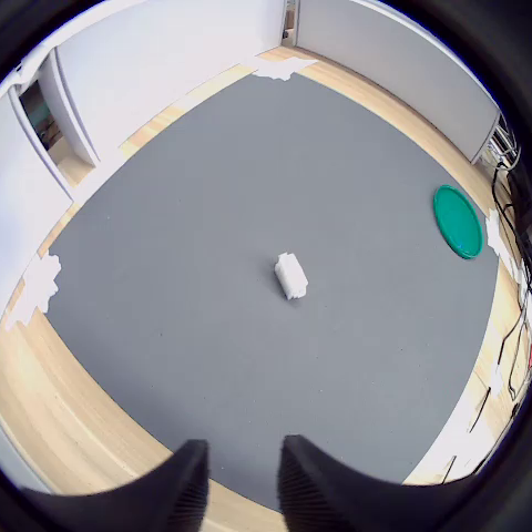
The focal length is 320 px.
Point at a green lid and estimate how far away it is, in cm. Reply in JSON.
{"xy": [456, 215], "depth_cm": 24.2}
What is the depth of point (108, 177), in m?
0.255
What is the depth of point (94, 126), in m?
0.214
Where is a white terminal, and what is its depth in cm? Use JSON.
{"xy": [288, 270], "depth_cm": 20.4}
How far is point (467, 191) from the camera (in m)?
0.259
